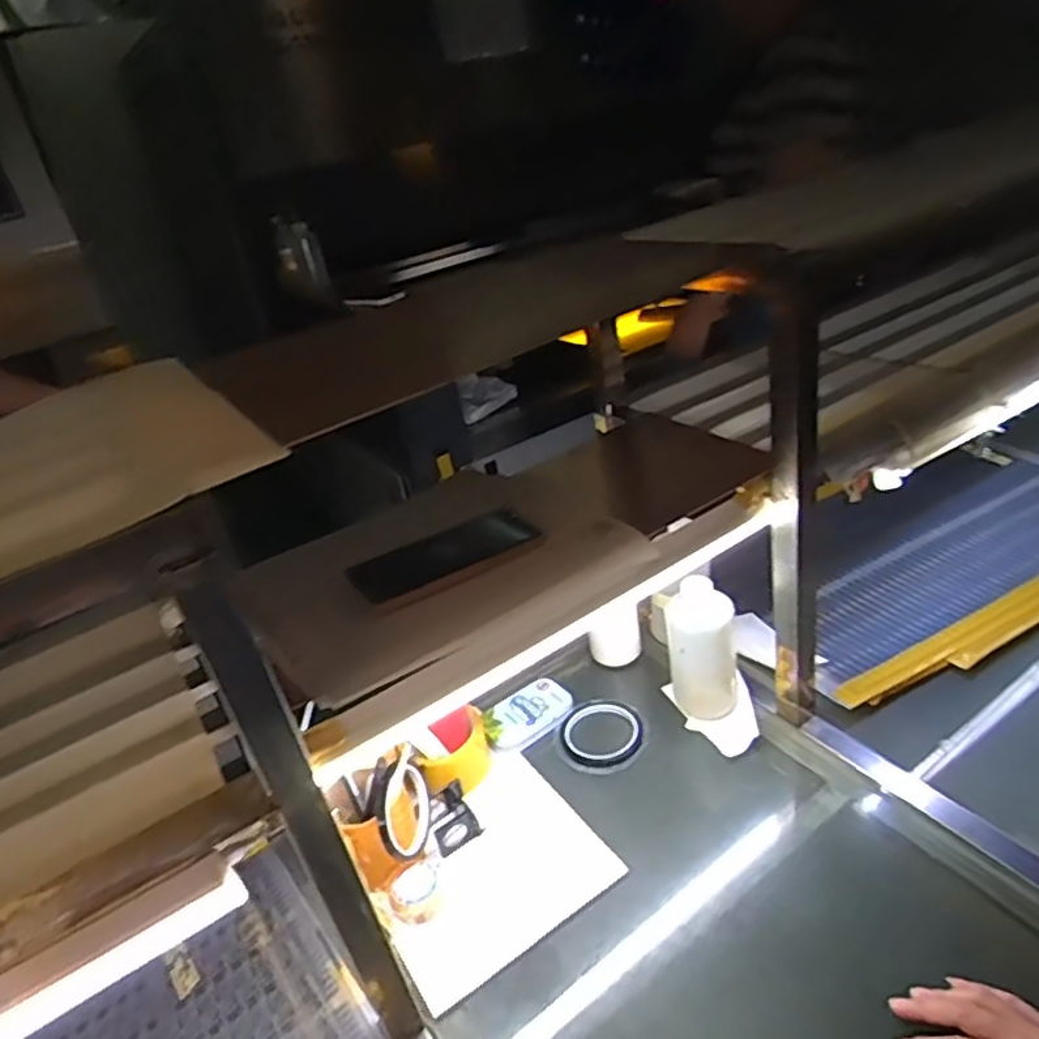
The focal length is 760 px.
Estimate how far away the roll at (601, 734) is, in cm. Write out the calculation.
Opposite edges: (559, 735), (643, 735)
Physical size parallel to the image plane ≈ 9.9 cm
Apparent size = 643 - 559 = 84 px
Depth = focal length × physical size / apparent size = 760 × 9.9 / 84 = 89.6 cm
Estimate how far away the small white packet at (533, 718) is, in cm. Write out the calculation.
Opposite edges: (491, 744), (569, 692)
Physical size parallel to the image plane ≈ 11.3 cm
Apparent size = √((569 - 491)² + (744 - 692)²) = 94 px
Depth = focal length × physical size / apparent size = 760 × 11.3 / 94 = 91.4 cm
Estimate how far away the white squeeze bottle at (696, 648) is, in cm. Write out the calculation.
Opposite edges: (697, 575), (704, 720)
Physical size parallel to the image plane ≈ 16.7 cm
Apparent size = √((704 - 697)² + (720 - 575)²) = 145 px
Depth = focal length × physical size / apparent size = 760 × 16.7 / 145 = 87.5 cm
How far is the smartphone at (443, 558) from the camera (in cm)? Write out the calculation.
Opposite edges: (360, 594), (534, 525)
Physical size parallel to the image plane ≈ 15.9 cm
Apparent size = √((534 - 360)² + (594 - 525)²) = 187 px
Depth = focal length × physical size / apparent size = 760 × 15.9 / 187 = 64.6 cm
